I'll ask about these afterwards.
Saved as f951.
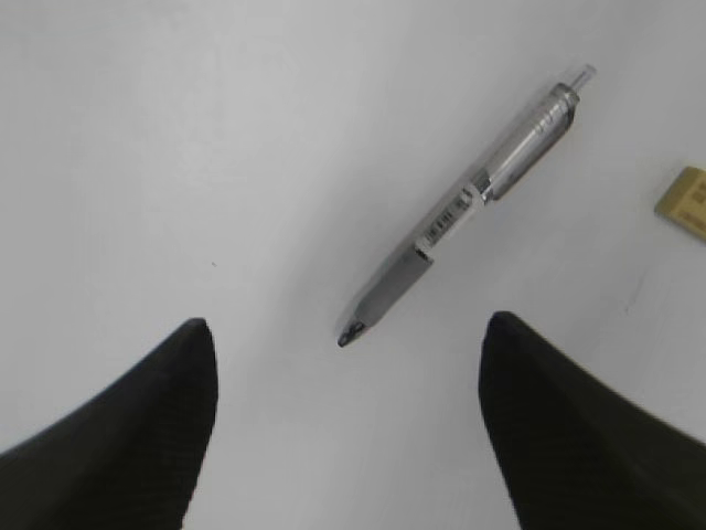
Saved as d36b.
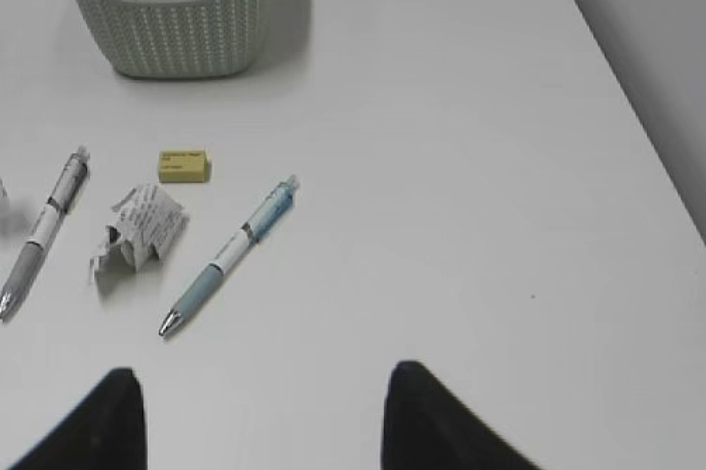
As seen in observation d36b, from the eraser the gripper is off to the right.
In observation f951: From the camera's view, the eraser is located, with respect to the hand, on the right.
